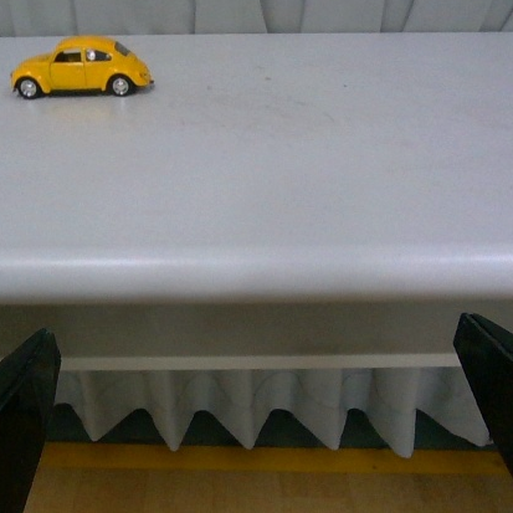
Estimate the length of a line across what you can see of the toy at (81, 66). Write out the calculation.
True size: about 11.5 cm
Edge pixels: (16, 68), (145, 65)
Apparent size = sqrt((145 - 16)^2 + (68 - 65)^2) = 129 px
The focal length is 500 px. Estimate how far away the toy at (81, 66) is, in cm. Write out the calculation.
Depth = focal length * true size / apparent size = 500 * 11.5 / 129 = 44.6 cm
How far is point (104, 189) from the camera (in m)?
0.30
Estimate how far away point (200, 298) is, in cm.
23.9
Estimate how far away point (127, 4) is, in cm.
55.9
